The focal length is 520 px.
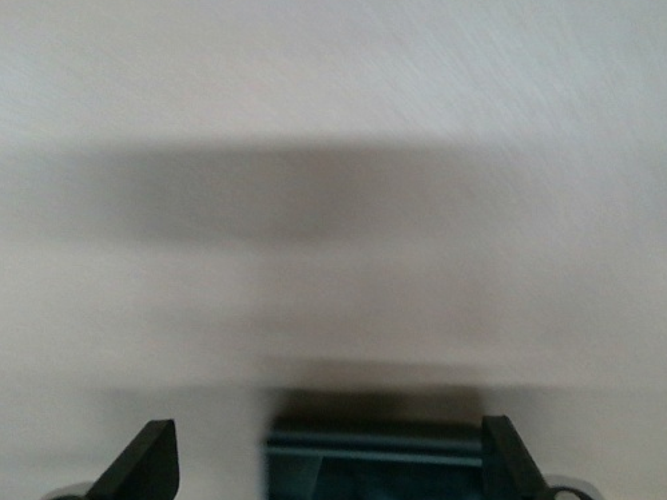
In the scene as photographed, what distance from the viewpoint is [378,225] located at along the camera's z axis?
0.509ft

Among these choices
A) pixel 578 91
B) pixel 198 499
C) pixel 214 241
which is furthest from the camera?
pixel 198 499

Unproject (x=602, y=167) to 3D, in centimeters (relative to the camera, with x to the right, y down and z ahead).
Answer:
(7.8, -2.4, 14.5)

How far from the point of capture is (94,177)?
16.1 cm

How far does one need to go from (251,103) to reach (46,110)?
0.063 metres

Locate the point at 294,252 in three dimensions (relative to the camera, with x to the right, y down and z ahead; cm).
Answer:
(-1.2, 0.1, 15.9)

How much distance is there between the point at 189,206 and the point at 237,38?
51 mm

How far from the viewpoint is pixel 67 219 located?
0.540 ft

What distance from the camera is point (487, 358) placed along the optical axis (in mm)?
161

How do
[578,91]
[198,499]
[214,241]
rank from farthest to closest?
1. [198,499]
2. [214,241]
3. [578,91]

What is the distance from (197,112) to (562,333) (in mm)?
129

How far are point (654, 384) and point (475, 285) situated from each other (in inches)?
2.58

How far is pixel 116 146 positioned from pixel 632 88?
0.496 feet

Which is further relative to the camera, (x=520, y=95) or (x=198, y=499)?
(x=198, y=499)

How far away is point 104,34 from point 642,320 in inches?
7.14

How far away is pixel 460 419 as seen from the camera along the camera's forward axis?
0.166 meters

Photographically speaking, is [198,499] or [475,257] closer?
[475,257]

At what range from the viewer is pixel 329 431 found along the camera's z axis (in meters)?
0.164

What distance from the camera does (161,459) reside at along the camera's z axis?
0.142m

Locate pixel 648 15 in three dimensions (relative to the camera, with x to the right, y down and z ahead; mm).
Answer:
(87, -65, 135)

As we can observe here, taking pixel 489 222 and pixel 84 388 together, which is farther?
pixel 84 388

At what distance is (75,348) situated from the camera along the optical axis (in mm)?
174

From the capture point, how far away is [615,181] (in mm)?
145
